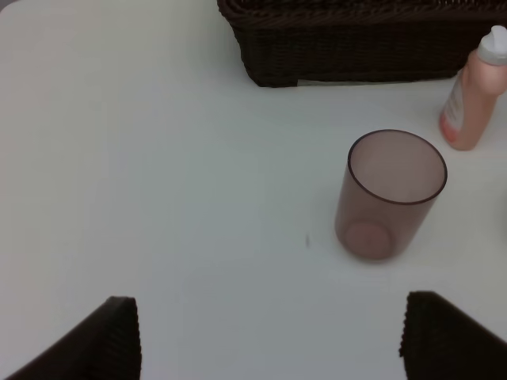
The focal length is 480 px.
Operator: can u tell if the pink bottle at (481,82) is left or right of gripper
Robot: right
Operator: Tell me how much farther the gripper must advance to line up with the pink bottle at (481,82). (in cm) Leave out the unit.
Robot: 32.0
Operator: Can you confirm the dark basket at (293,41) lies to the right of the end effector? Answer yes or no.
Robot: Yes
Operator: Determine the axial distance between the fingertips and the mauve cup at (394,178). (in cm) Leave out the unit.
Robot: 24.8
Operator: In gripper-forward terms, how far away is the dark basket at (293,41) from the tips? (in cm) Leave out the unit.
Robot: 38.7
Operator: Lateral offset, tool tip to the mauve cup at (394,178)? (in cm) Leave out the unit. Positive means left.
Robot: -10.5
